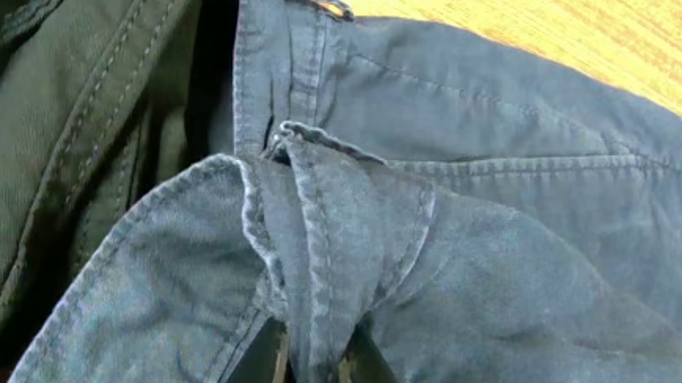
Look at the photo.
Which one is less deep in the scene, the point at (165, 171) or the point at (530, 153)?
the point at (165, 171)
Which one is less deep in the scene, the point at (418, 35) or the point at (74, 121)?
the point at (74, 121)
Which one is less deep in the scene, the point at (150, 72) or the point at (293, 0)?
the point at (150, 72)
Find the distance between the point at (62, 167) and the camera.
It's about 111 mm away.
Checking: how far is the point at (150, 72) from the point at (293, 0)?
92 mm
